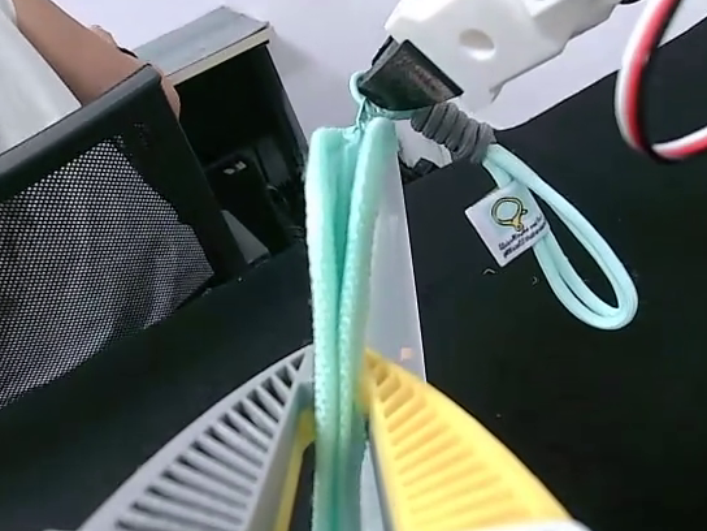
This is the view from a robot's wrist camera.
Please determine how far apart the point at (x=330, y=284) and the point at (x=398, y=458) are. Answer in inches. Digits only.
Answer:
1.6
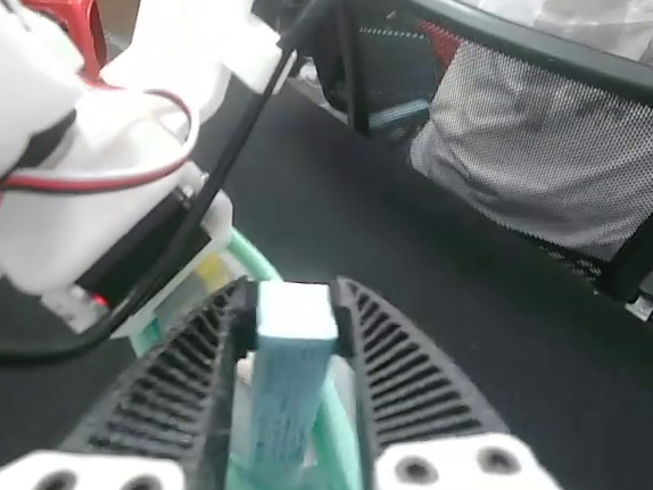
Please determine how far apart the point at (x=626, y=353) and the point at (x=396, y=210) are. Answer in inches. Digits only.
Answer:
8.2
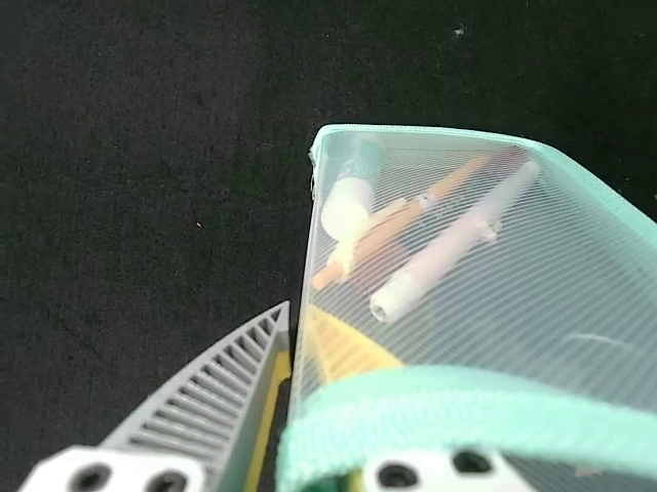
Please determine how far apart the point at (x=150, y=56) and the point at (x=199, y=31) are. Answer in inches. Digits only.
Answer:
1.2
